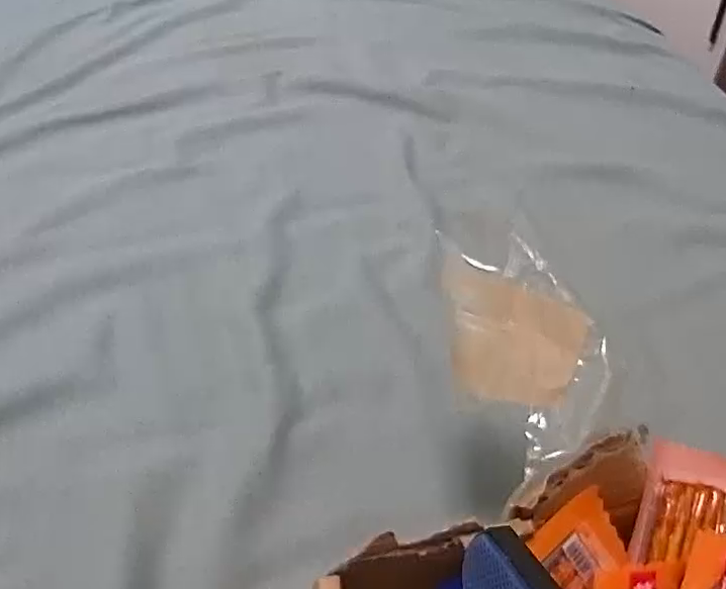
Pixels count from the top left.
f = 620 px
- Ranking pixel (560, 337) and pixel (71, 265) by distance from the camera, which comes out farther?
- pixel (71, 265)
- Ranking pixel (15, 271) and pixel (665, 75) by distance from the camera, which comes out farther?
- pixel (665, 75)
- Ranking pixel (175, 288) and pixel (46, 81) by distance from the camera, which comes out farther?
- pixel (46, 81)
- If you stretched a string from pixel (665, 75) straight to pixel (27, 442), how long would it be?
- ~64.9 cm
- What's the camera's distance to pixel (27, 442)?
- ~25.0 cm
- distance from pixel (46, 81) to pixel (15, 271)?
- ~21.6 cm
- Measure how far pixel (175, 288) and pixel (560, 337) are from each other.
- ~20.5 cm
